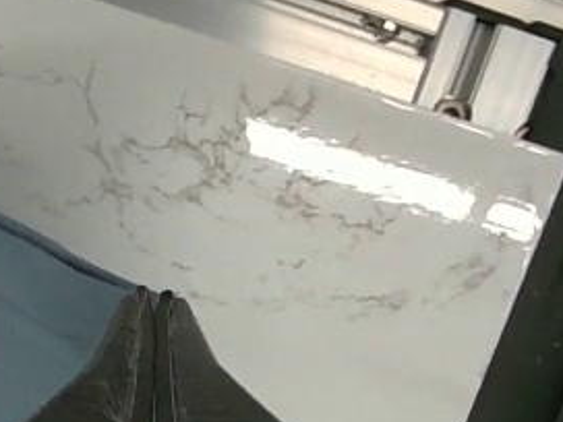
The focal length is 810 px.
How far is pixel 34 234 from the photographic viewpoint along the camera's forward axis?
247 mm

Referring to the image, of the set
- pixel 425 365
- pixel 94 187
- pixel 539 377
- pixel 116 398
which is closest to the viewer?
pixel 116 398

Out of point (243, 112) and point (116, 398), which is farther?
point (243, 112)

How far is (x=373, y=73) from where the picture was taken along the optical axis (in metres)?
0.29

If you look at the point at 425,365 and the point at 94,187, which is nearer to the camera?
the point at 94,187

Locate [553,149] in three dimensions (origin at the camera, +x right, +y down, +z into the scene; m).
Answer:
(0.088, -0.020, 0.281)

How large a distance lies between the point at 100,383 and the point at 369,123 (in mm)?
187

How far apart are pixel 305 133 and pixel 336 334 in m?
0.07

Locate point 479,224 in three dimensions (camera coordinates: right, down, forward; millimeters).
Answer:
(65, 4, 282)

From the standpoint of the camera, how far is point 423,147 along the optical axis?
27.6 cm

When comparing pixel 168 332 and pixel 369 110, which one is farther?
pixel 369 110

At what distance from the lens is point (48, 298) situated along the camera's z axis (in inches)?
9.79

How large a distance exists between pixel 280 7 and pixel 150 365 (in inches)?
7.82

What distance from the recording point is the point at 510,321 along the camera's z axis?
29.7 cm

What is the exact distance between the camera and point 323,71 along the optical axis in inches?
11.25

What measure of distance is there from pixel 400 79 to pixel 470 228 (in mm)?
57

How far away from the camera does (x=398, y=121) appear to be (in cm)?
27.4

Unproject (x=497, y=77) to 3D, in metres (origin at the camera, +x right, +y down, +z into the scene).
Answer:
(0.074, -0.046, 0.293)

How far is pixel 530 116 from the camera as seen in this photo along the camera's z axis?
0.30 meters

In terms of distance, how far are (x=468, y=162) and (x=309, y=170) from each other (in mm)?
53

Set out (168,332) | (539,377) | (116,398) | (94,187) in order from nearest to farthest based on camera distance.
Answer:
(116,398), (168,332), (94,187), (539,377)

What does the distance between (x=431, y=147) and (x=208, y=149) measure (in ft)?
0.24

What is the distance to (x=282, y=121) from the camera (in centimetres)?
27.0
